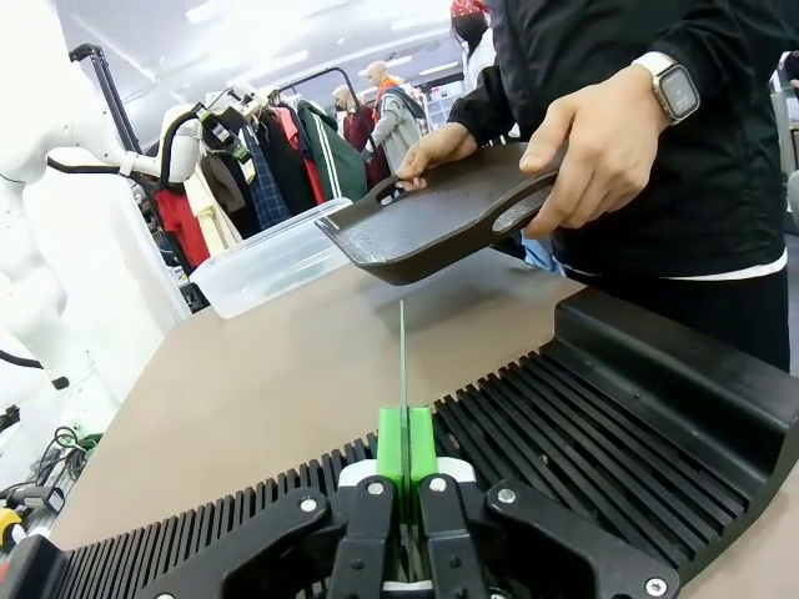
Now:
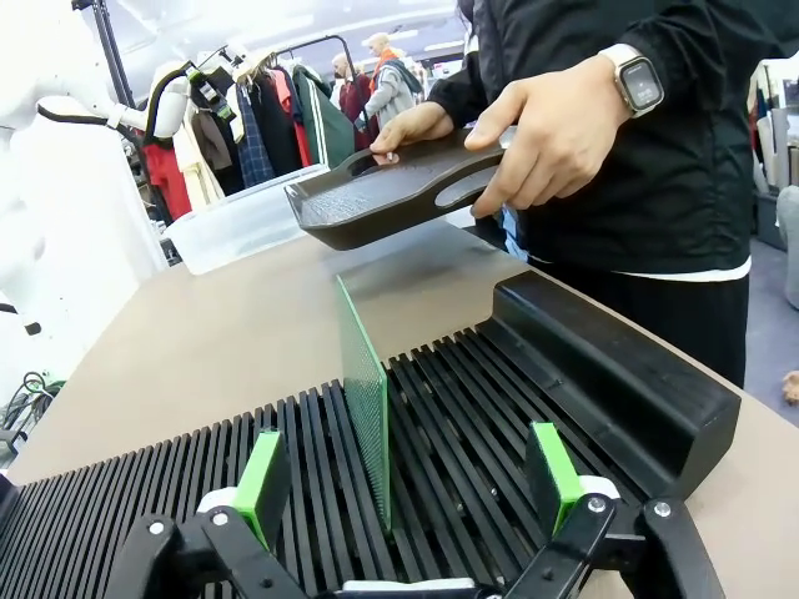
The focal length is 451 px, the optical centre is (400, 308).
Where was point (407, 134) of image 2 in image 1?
[432, 157]
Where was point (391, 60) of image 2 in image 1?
[391, 88]
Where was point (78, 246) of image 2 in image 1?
[97, 297]
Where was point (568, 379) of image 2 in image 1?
[646, 392]
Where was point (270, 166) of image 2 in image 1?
[284, 204]
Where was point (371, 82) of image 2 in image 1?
[373, 112]
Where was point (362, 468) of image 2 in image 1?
hidden
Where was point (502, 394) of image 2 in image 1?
[581, 415]
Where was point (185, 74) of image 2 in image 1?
[196, 116]
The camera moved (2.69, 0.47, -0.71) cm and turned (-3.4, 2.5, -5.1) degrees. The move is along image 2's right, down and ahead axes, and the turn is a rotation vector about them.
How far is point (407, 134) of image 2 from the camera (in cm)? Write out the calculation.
Match in image 1: (432, 157)
Lens distortion: too large to triangulate
Depth by eye ≈ 66.7 cm
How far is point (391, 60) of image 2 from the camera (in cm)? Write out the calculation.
Match in image 1: (391, 88)
Lens distortion: too large to triangulate
Depth by eye ≈ 297.6 cm
